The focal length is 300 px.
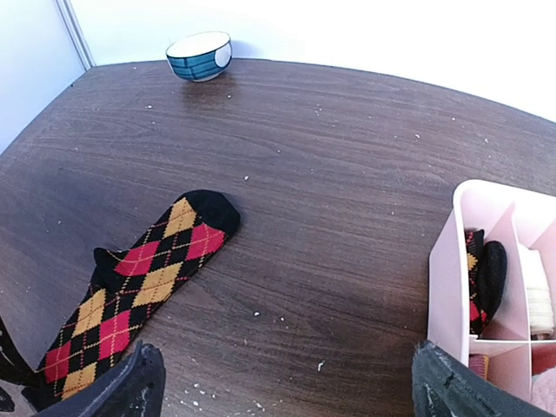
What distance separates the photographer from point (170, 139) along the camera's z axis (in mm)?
377

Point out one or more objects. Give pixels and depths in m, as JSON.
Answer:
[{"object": "blue bowl", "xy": [200, 56], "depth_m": 0.407}]

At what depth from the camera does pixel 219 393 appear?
0.192m

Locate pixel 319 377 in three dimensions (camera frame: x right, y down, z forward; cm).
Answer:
(2.8, 13.0, 19.7)

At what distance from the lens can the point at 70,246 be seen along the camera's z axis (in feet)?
0.921

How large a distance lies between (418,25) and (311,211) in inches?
14.30

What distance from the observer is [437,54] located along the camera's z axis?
1.321 ft

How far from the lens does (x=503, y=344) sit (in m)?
0.142

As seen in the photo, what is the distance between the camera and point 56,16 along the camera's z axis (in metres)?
0.492

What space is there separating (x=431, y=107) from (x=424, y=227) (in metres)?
0.227

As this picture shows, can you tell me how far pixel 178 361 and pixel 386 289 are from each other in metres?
0.184

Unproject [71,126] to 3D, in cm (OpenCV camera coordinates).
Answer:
(-39.4, -15.0, 44.0)

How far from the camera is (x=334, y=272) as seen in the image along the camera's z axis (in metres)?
0.250

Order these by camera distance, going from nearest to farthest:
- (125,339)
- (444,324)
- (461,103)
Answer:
1. (444,324)
2. (125,339)
3. (461,103)

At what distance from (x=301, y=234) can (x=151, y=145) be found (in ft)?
0.806

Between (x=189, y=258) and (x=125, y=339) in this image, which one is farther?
(x=189, y=258)

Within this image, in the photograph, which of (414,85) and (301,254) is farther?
(414,85)

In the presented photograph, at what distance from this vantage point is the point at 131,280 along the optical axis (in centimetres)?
24.6
